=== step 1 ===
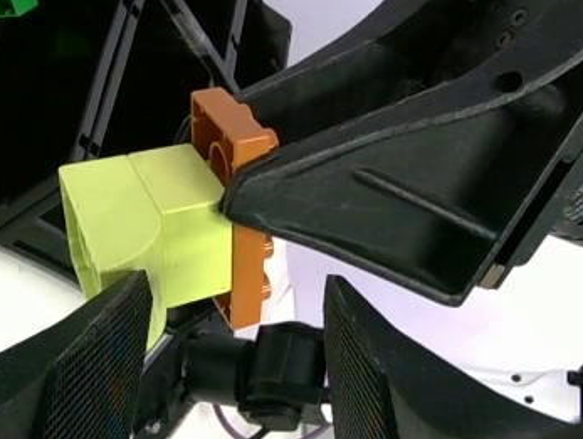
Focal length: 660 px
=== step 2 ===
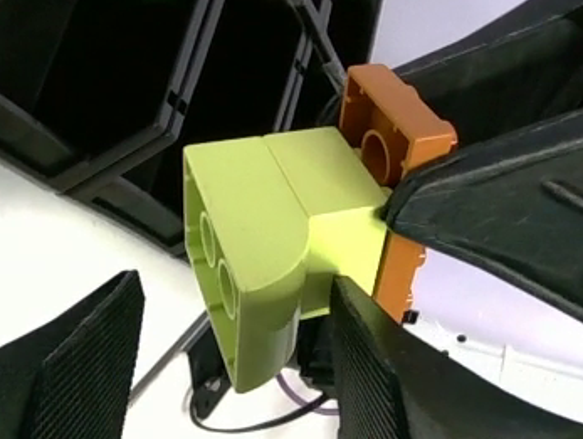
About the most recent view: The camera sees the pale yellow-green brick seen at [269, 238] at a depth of 132 mm.
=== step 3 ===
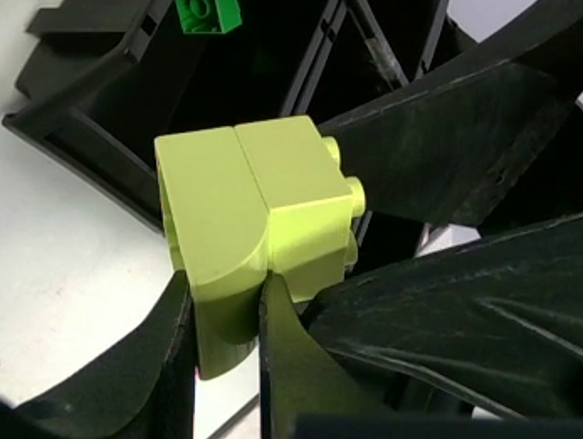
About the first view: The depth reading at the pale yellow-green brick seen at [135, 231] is 158 mm.
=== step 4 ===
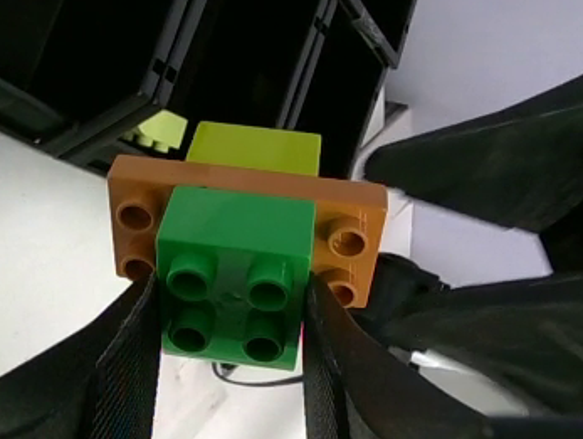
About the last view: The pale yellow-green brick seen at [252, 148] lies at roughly 158 mm from the camera.
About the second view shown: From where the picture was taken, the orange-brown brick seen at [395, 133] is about 138 mm away.
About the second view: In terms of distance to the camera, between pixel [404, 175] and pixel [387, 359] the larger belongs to pixel [404, 175].
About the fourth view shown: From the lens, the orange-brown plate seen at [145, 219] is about 149 mm away.
